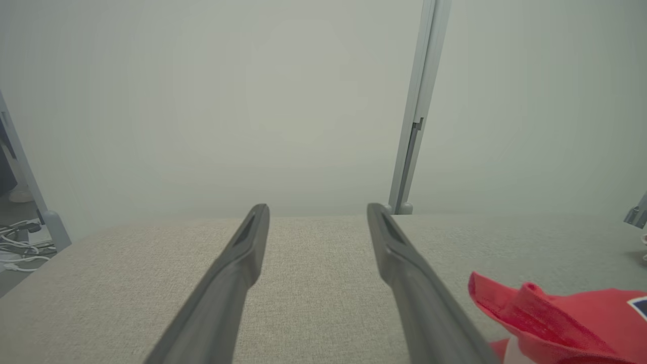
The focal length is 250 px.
[request] Tell me the distance between the camera and pixel (241,17). Give it in millimeters. Return JSON.
[reply] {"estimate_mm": 534}
[request] How distant is pixel (323,220) from pixel (340,172)? Give it in millimeters. Return JSON.
[reply] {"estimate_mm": 312}
[request] Estimate how far from the lens pixel (323,220) is. Give it in millimeters. Return JSON.
[reply] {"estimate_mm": 423}
[request] How far from the camera would you say pixel (110,14) is? Give it in millimeters. Return JSON.
[reply] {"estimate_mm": 497}
[request] What's the depth of pixel (107,207) in this frame? Give it in millimeters. Return JSON.
[reply] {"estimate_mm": 674}
